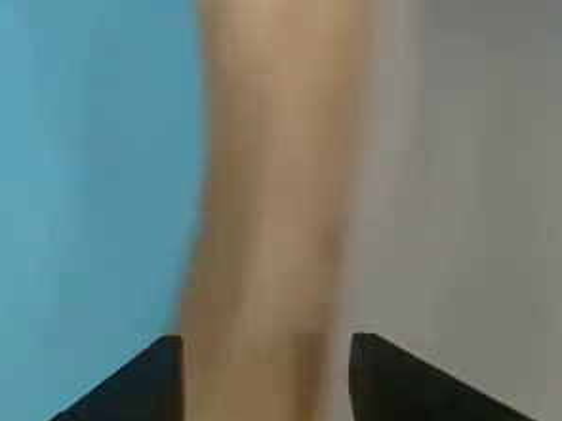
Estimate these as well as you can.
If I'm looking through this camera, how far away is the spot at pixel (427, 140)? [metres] Approximately 0.156 m.
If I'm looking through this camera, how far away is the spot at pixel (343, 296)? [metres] Approximately 0.151 m.
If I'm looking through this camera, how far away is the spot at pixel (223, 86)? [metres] Approximately 0.168 m.
